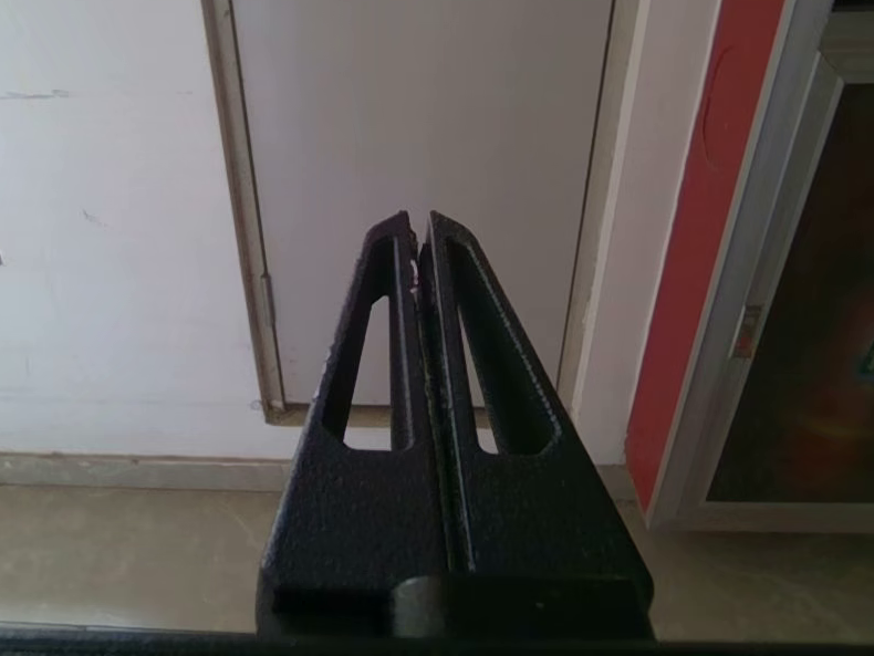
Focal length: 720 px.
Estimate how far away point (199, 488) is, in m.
1.487
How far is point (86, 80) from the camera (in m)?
1.033
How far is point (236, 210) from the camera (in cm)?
114.5
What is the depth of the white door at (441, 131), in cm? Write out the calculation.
Physical size ≈ 50.5 cm
Endpoints: (248, 131), (592, 131)
Apparent size = 592 − 248 = 344 px
Depth = focal length × physical size / apparent size = 720 × 50.5 / 344 = 105.7 cm
